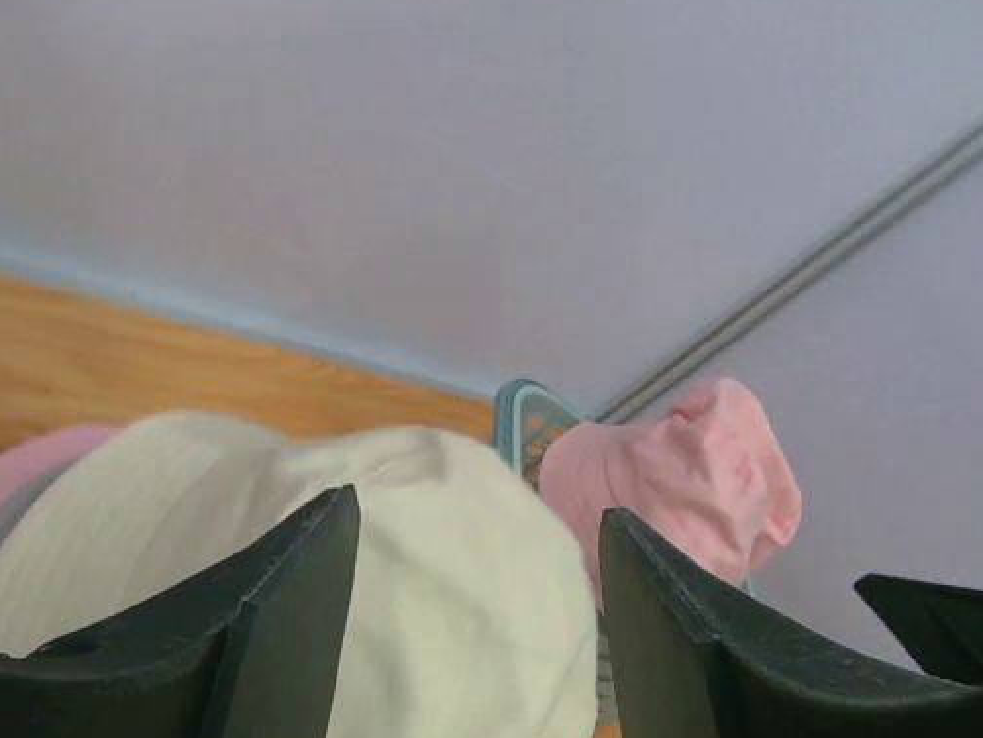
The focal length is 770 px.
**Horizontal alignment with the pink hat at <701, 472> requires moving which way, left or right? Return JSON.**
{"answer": "right"}

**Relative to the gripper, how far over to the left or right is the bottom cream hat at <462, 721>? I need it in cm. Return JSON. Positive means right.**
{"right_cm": -0.5}

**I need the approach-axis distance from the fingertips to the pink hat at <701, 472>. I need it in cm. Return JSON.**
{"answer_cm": 21.5}

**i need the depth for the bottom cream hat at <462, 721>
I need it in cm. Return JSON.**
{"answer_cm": 22.2}

